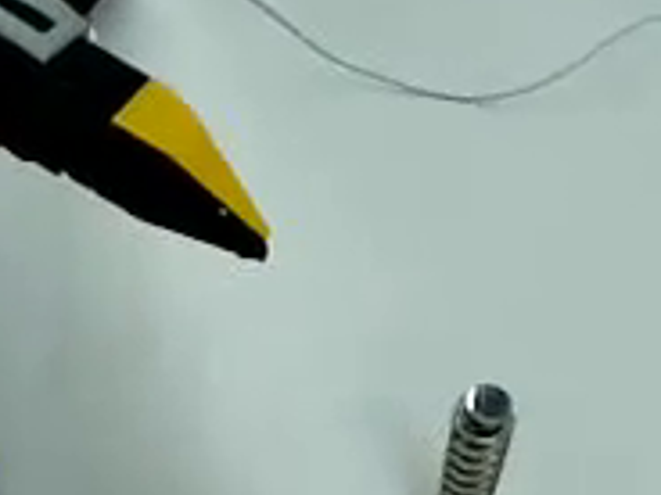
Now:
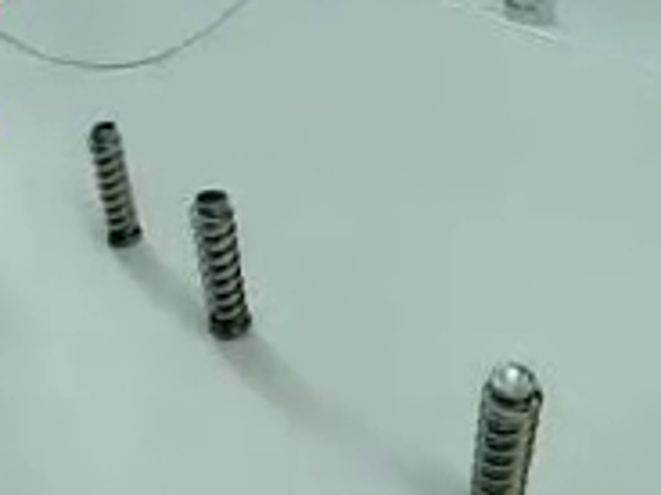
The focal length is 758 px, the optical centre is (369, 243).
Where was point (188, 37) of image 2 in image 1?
[528, 69]
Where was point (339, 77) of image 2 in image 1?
out of view
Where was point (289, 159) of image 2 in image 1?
out of view
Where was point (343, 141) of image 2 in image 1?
out of view
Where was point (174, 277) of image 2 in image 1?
out of view
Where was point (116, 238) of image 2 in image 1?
out of view
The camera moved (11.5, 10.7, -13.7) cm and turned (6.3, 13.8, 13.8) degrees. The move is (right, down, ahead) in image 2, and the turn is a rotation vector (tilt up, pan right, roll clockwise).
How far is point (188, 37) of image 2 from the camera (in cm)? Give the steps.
In image 1: (528, 69)
Lens distortion: too large to triangulate
Estimated depth ≈ 59.5 cm
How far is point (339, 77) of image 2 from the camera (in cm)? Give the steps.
In image 1: out of view, so can't triangulate
Estimated depth ≈ 50.5 cm
